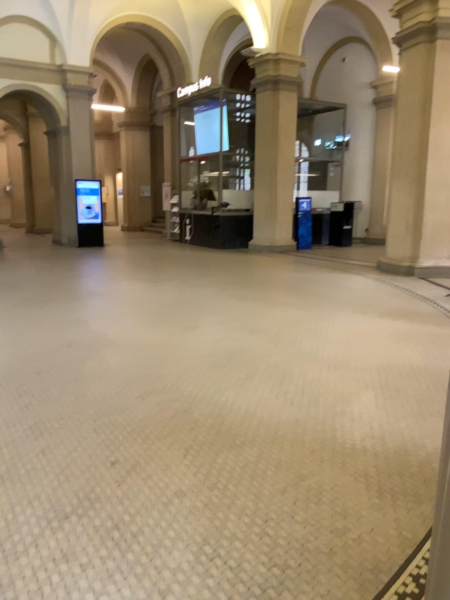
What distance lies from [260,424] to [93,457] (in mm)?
1007

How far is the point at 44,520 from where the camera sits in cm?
215

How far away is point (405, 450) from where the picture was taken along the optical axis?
2779mm

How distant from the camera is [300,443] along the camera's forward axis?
285cm

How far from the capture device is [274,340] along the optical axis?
190 inches

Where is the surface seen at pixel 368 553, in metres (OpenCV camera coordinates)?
(0.56, 1.00, 1.97)

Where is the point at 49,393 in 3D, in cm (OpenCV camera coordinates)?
(-124, 67, 351)

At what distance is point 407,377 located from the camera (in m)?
3.92

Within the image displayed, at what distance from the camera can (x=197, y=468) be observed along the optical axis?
257 centimetres

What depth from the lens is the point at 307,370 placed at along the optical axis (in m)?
4.03

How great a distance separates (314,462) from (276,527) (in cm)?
60

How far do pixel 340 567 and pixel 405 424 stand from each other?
140 centimetres

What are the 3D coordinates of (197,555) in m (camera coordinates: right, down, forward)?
(-0.11, 1.00, 1.95)

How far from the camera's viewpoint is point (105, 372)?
12.9 feet

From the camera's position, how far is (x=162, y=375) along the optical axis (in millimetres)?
3898

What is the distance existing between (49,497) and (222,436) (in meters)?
1.01

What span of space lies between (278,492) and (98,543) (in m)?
0.85
